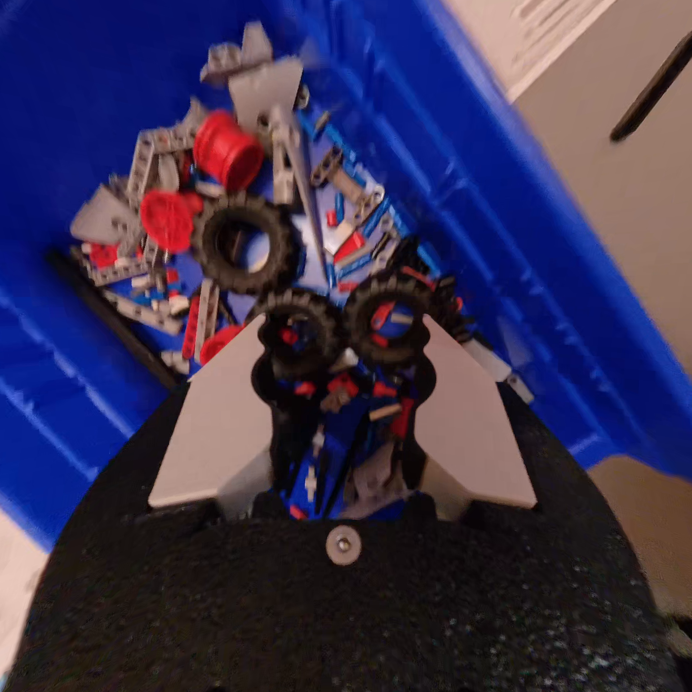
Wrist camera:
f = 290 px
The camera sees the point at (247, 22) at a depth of 5.6 in.
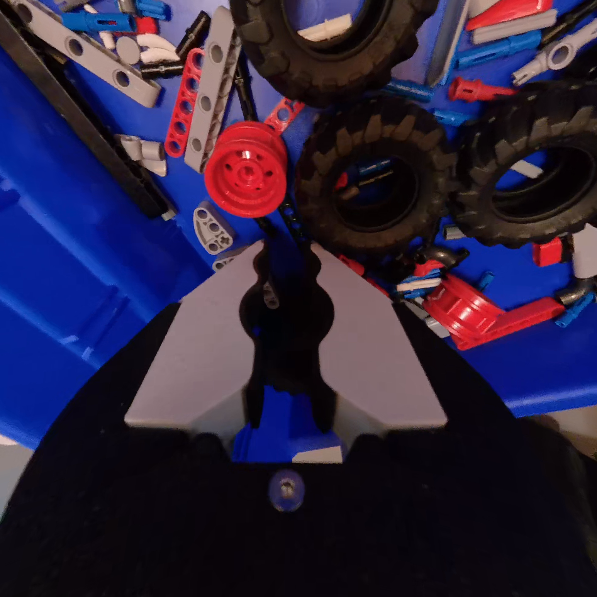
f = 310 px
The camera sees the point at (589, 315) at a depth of 6.5 in.
